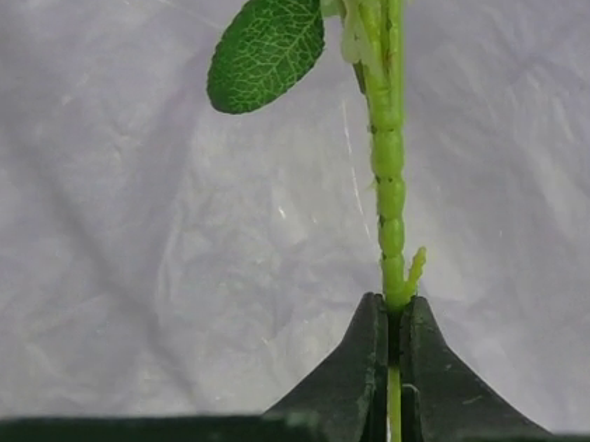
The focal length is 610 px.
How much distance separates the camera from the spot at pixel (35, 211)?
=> 25 centimetres
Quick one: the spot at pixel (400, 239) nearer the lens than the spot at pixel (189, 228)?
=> Yes
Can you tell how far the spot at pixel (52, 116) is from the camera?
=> 25 centimetres
